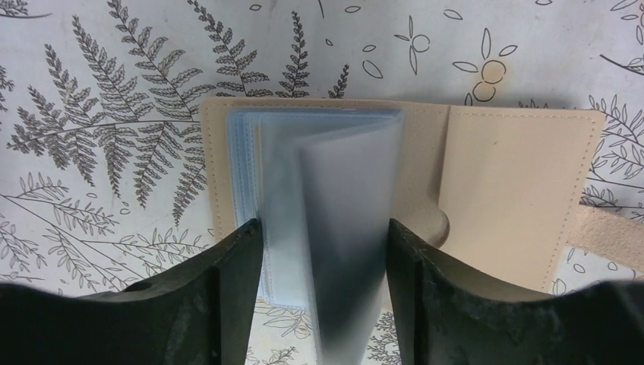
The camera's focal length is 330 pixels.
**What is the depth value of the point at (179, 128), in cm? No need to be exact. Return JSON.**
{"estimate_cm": 14}

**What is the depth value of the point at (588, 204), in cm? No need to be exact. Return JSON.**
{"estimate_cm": 15}

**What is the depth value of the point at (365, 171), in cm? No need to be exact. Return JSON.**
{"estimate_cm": 12}

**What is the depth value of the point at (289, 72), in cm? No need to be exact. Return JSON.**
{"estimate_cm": 13}

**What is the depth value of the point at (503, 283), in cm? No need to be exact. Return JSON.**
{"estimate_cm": 8}

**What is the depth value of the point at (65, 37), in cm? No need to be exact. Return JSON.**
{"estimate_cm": 13}

